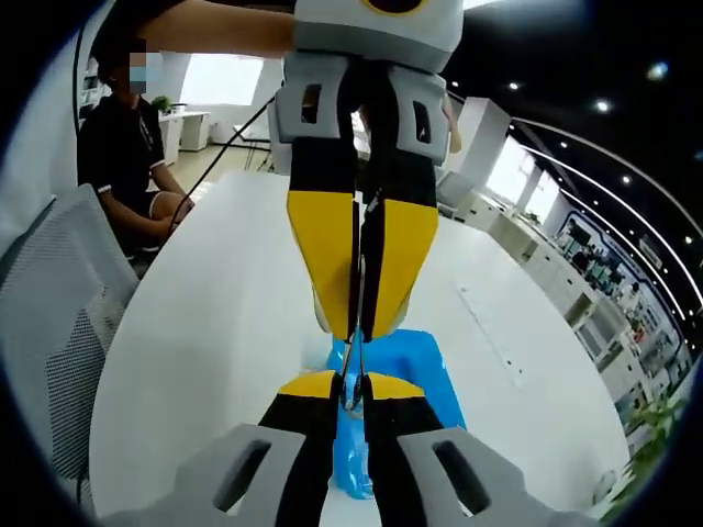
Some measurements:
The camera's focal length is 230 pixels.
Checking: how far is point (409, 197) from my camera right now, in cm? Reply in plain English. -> Seen from the camera, point (409, 197) lies at a depth of 7.5 cm.
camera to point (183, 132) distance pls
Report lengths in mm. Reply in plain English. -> In camera coordinates, point (183, 132) has a depth of 2606 mm.
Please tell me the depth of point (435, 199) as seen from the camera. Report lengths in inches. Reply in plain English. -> Point (435, 199) is at a depth of 3.0 in.
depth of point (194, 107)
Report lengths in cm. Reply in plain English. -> The range from the camera to point (194, 107) is 277.8 cm.
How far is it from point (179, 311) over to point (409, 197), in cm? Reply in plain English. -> Between point (179, 311) and point (409, 197), the distance is 27.7 cm.
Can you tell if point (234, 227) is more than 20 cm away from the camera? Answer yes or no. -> Yes.
